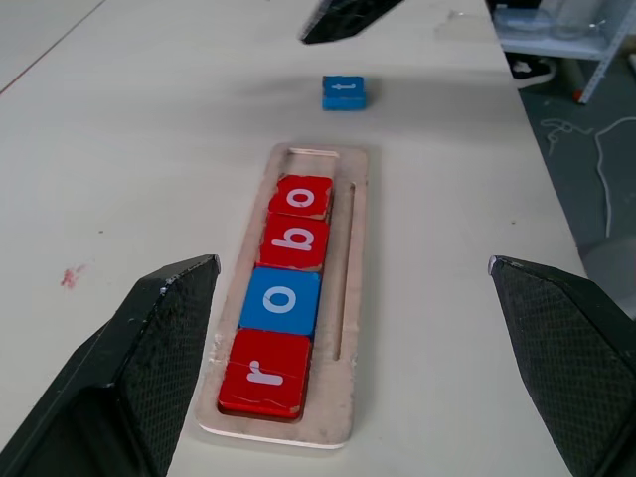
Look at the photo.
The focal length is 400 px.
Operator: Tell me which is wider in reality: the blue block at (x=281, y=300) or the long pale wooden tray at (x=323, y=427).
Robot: The long pale wooden tray.
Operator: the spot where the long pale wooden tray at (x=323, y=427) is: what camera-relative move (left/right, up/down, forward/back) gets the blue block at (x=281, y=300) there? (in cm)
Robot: Right: 1.8 cm, down: 4.3 cm, back: 2.7 cm.
